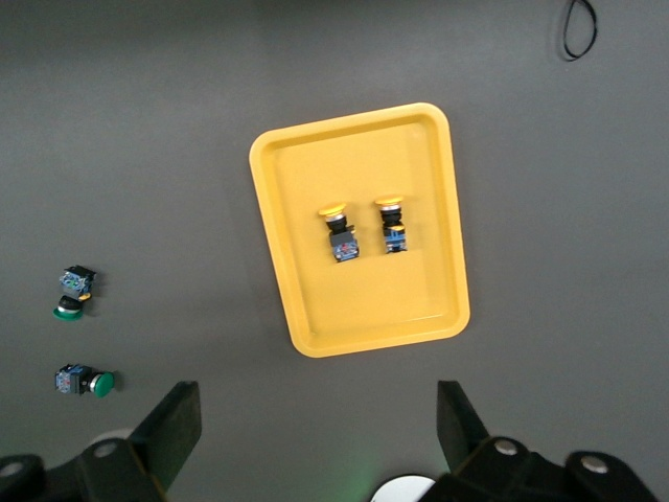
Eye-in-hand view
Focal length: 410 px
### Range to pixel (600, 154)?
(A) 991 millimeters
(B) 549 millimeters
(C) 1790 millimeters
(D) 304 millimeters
B

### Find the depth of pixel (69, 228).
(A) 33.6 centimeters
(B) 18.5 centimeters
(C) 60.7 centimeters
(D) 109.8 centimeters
C

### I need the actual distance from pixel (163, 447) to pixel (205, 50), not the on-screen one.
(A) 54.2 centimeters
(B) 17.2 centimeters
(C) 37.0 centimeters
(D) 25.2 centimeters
A

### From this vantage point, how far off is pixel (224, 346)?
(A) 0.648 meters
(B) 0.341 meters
A

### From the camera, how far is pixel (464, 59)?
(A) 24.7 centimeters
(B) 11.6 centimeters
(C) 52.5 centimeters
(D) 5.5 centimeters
C

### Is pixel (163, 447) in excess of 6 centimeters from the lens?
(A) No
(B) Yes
B

